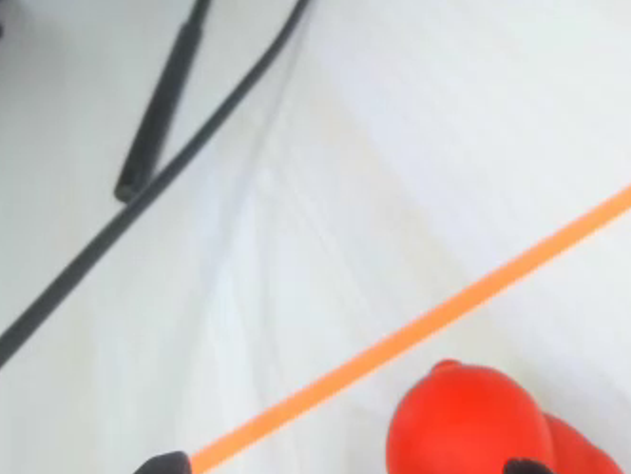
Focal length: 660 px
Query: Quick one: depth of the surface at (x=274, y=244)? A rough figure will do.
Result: 25 cm
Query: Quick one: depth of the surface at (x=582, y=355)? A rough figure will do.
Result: 17 cm
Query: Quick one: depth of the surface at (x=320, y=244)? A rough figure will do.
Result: 24 cm
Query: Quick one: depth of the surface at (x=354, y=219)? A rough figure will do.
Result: 24 cm
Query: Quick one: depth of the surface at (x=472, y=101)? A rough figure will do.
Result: 26 cm
